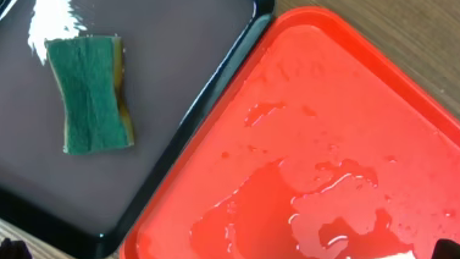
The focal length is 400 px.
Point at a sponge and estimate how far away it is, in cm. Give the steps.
Position in the image: (87, 58)
Edge pixels: (83, 36), (97, 150)
Size in pixels = √((97 - 83)² + (150 - 36)²) = 115 px
Actual size ≈ 8.9 cm
Depth = focal length · actual size / size in pixels = 400 · 8.9 / 115 = 31.0 cm
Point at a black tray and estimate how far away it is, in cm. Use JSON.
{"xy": [87, 244], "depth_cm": 33.5}
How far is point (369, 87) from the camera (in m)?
0.379
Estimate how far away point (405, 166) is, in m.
0.396
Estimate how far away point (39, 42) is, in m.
0.319
